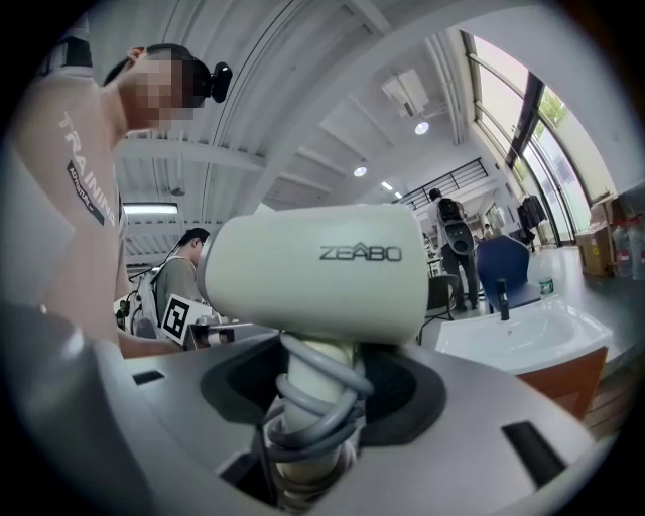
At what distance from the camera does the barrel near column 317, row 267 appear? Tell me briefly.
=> Roughly 6.3 cm from the viewpoint.
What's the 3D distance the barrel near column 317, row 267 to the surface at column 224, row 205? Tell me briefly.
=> I get 307.9 cm.
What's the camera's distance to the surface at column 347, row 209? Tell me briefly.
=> Looks like 7.2 cm.
